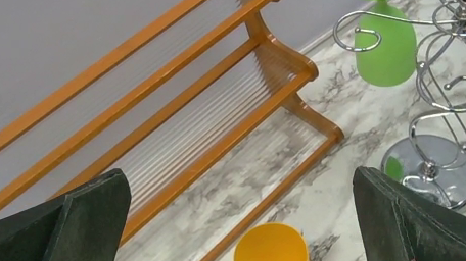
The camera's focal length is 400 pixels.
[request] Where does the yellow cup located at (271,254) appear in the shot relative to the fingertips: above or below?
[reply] Below.
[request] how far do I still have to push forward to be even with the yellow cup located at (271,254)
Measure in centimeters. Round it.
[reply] ~12 cm.
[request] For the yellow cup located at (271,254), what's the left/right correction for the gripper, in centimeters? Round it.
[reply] 2 cm right.
